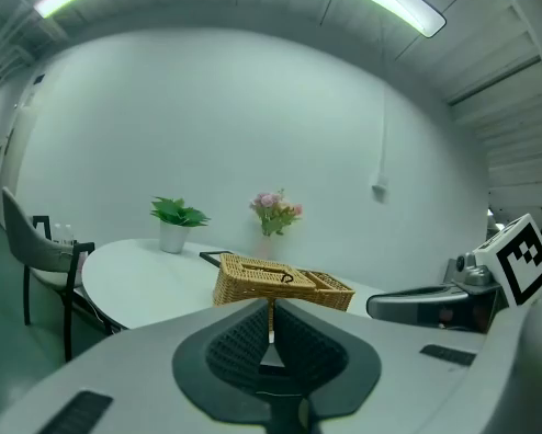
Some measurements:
[request] Where in the image do you see any box, and how far from the camera (in centimeters)? Format: JSON
[reply] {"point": [280, 282], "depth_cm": 28.3}
[request] Estimate depth: the point at (274, 153). (in centimeters) Format: JSON
[reply] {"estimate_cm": 82.3}
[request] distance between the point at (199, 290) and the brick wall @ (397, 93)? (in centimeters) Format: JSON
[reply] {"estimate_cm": null}
[request] Depth reading at the point at (189, 197)? (in centimeters) Format: JSON
[reply] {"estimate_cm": 78.5}
